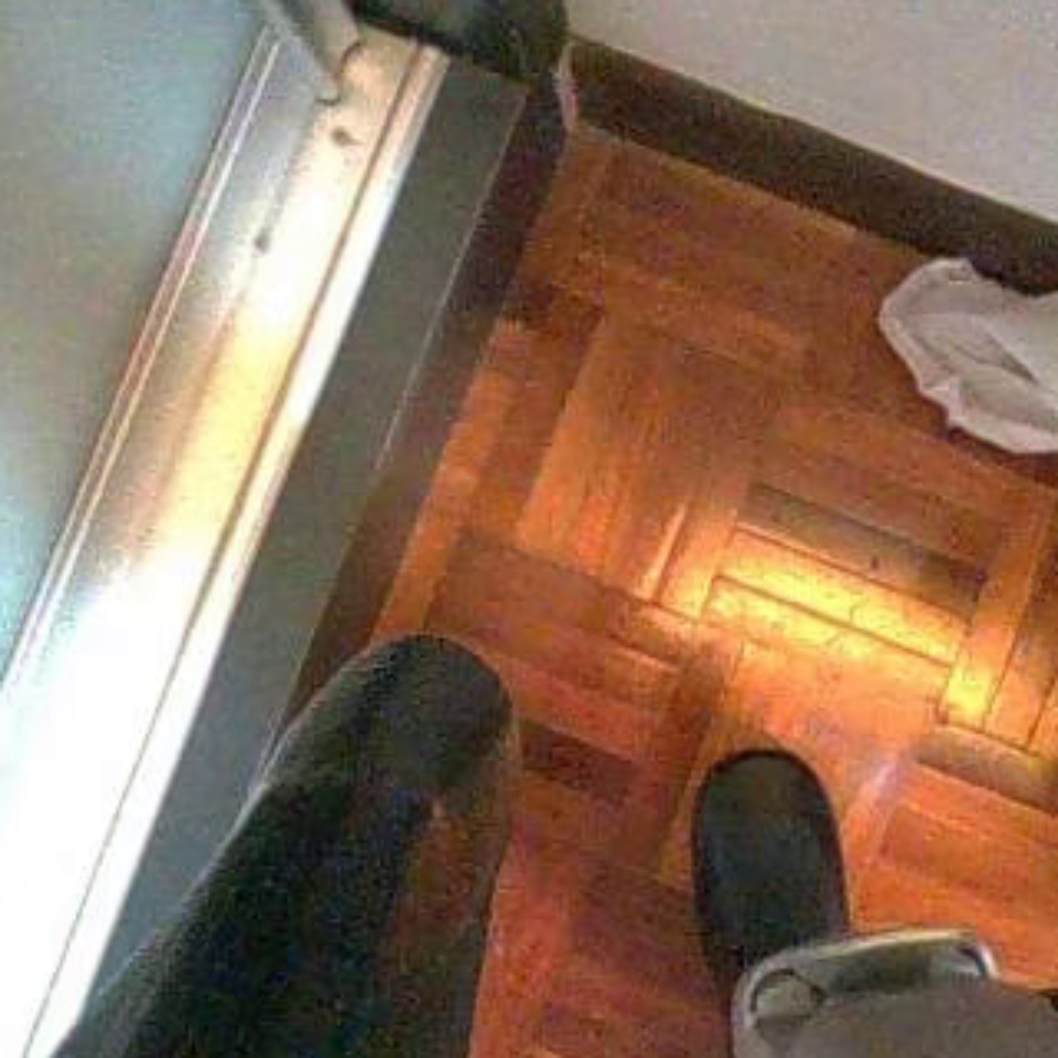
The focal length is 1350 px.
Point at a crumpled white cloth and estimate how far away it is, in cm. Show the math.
Location: (1036, 362)
Opposite edges: (1024, 453), (1056, 291)
Size in the image = sqrt((1056 - 1024)^2 + (453 - 291)^2) = 165 px
True size ≈ 8.1 cm
Depth = focal length * true size / size in the image = 1350 * 8.1 / 165 = 66.3 cm
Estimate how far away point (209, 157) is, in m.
0.56
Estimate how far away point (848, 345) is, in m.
0.68
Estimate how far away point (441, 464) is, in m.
0.68
